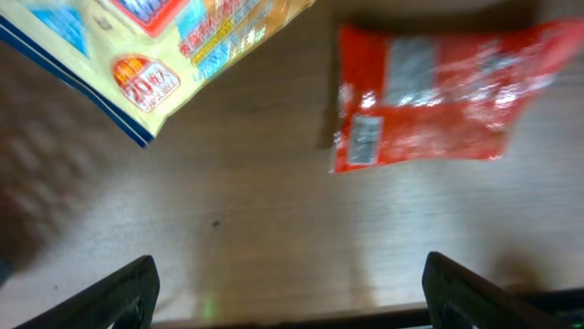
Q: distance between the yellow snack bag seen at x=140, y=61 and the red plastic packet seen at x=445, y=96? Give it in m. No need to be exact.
Best guess: 0.21 m.

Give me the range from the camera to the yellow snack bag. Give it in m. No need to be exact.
It's about 0.18 m away.

